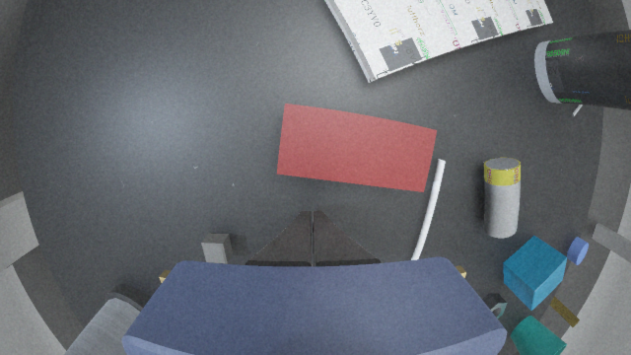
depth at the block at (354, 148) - 125 mm
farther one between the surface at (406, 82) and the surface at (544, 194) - the surface at (544, 194)
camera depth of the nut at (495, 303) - 190 mm
